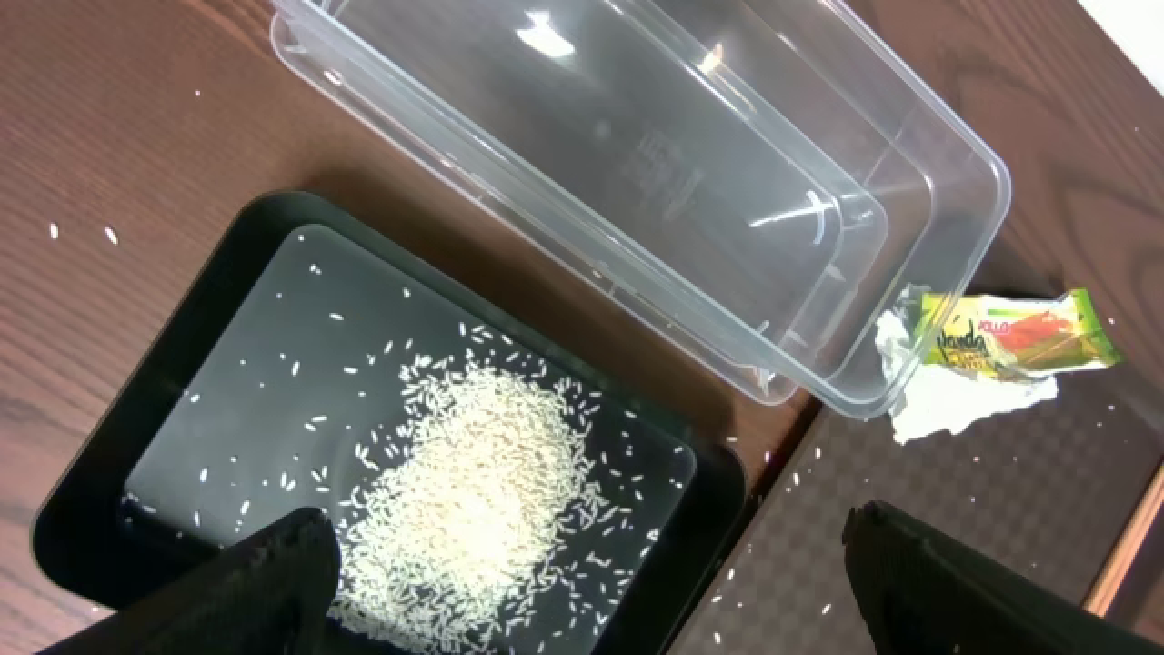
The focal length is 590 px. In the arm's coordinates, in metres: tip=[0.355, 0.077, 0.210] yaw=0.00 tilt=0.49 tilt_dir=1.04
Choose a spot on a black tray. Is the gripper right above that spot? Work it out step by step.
Black tray: pixel (119, 539)
Spot straight below the gripper: (474, 379)
Gap right in the image ≈ -0.160 m
Gap up in the image ≈ -0.069 m
Image right, in the arm's axes = (cos(yaw), sin(yaw)) = (cos(0.00), sin(0.00)) = (1.000, 0.000)
Image up, in the arm's axes = (-sin(yaw), cos(yaw)) = (0.000, 1.000)
Move = gap right * image right + gap up * image up = -0.160 * (1.000, 0.000) + (-0.069) * (0.000, 1.000) = (-0.160, -0.069) m
New position = tip + move = (0.355, 0.077) + (-0.160, -0.069) = (0.195, 0.008) m
Length of the move = sqrt((-0.160)^2 + (-0.069)^2) = 0.174 m
Lined up (within 0.02 m)? 0.174 >= 0.02, so no
